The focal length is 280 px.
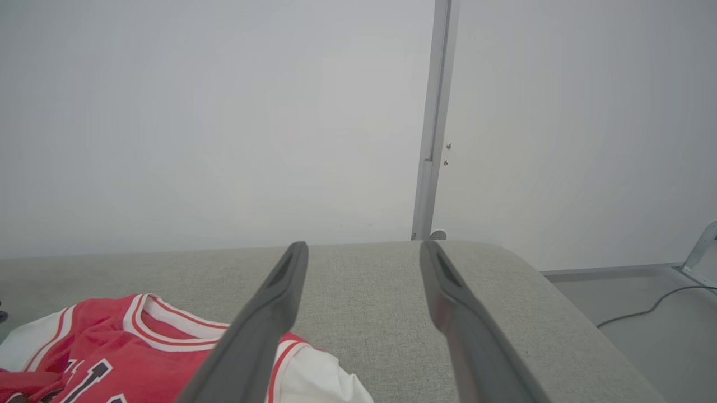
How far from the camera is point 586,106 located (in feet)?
2.05

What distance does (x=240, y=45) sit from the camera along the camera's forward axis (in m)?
0.46

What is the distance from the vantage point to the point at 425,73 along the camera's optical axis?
0.51 meters

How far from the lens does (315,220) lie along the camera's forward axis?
1.999 ft

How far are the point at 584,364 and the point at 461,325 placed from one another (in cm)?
30.4

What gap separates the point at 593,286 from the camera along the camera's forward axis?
0.90 meters

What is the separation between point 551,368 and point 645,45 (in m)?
0.77

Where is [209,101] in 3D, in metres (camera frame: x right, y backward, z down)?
(-0.266, -0.486, -0.176)

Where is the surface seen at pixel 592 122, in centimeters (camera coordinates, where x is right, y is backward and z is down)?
(56.1, -64.5, -18.6)

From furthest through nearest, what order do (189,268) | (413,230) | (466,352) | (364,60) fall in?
(413,230)
(364,60)
(189,268)
(466,352)

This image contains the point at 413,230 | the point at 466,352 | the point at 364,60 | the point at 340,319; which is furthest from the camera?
the point at 413,230

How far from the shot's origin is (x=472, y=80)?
0.57 metres

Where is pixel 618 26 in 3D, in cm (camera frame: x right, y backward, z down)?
(56.1, -56.5, -37.7)

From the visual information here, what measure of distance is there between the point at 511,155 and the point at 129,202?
2.729 ft

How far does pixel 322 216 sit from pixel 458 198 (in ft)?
1.09

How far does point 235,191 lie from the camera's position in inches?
22.02

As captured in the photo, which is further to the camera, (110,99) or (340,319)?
(110,99)

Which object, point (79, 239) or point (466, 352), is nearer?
point (466, 352)

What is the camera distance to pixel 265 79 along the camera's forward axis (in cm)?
48.6

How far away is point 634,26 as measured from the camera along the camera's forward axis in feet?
1.86

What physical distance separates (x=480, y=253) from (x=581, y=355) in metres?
0.20

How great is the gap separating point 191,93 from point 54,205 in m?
0.37

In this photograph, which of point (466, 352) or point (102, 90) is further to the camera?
point (102, 90)
